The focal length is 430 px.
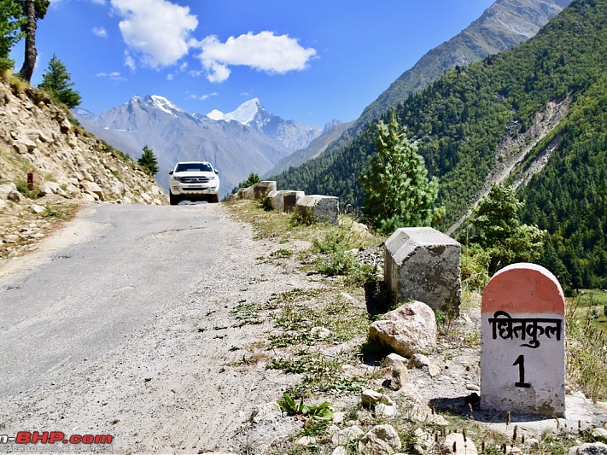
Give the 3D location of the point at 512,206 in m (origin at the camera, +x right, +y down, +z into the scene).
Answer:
(15.79, -1.61, 32.72)

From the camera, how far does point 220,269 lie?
27.1ft

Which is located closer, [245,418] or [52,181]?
[245,418]

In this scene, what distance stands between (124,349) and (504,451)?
4009mm

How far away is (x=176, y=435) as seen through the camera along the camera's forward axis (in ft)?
10.5

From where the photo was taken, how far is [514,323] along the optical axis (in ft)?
11.2

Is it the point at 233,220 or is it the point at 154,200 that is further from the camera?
the point at 154,200

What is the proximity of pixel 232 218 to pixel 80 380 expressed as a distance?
33.3 ft

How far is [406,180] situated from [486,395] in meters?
17.7

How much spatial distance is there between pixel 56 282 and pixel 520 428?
24.5 ft

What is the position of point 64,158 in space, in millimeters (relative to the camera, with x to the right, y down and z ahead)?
(-11373, -3290, 20118)

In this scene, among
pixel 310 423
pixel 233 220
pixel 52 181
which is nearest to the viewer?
pixel 310 423

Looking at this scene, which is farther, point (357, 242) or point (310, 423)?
point (357, 242)

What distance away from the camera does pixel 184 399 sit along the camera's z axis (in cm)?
372

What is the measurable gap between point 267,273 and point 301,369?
3.75 metres

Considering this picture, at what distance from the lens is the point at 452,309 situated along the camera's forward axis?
545cm

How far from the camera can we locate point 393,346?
434 centimetres

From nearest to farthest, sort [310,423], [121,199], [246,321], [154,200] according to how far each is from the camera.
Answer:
[310,423]
[246,321]
[121,199]
[154,200]

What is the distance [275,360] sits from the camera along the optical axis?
4.26 m

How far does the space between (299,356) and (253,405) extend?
96 centimetres

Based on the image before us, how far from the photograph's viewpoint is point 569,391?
3820 millimetres

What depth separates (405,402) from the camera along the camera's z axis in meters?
3.40

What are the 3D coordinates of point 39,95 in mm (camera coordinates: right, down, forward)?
(-13119, -6580, 21000)
